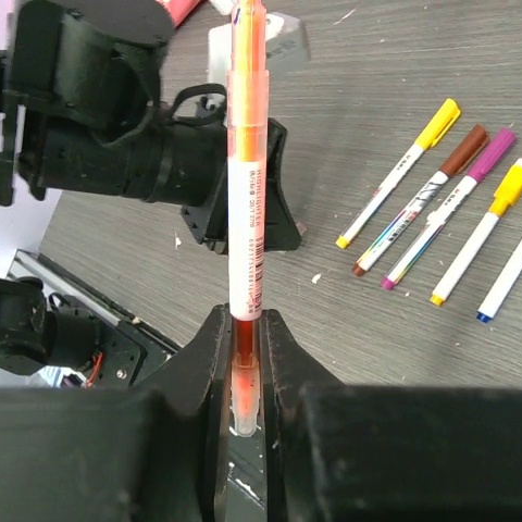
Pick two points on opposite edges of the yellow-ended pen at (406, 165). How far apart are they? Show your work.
Real size ≈ 13.9 cm
Opposite edges: (343, 248), (456, 103)
Size in pixels = √((456 - 343)² + (248 - 103)²) = 184 px
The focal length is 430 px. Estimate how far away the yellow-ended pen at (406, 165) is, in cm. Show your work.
Depth = focal length · real size / size in pixels = 430 · 13.9 / 184 = 32.5 cm
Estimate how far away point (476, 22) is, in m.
0.340
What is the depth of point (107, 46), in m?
0.192
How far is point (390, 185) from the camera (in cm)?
34.1
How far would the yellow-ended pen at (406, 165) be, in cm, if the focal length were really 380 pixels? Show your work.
Depth = focal length · real size / size in pixels = 380 · 13.9 / 184 = 28.7 cm
